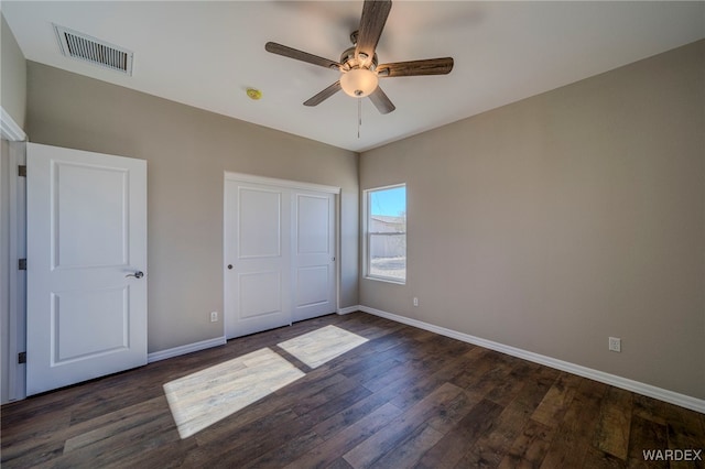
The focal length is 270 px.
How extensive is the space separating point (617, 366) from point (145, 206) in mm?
4633

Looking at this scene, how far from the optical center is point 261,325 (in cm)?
375

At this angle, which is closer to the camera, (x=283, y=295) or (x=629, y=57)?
(x=629, y=57)

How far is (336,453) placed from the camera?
1.69 meters

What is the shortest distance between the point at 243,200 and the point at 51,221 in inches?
68.5

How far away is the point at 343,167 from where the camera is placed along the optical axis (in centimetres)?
463

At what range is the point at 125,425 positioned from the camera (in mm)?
1928

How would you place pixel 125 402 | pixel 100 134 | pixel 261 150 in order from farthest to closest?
pixel 261 150
pixel 100 134
pixel 125 402

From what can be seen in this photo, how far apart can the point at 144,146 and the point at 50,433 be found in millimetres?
2466

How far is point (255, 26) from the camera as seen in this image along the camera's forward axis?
1.97 meters

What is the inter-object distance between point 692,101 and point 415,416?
318cm

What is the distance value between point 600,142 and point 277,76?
3023 millimetres

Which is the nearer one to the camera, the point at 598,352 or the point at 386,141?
the point at 598,352

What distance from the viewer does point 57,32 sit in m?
2.02

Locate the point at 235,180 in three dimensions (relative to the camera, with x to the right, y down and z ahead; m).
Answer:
(-1.49, -0.69, 3.50)

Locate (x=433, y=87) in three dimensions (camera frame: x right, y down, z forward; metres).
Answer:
(0.80, -1.44, 2.70)

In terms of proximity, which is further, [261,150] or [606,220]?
[261,150]

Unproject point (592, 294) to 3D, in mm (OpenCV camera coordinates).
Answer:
(2217, 556, 2539)

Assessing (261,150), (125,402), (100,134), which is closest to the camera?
(125,402)

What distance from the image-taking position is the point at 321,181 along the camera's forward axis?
4328mm

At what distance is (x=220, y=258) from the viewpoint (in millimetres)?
3340

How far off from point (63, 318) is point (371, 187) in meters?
3.93

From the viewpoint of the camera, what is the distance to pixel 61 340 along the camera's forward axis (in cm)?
236
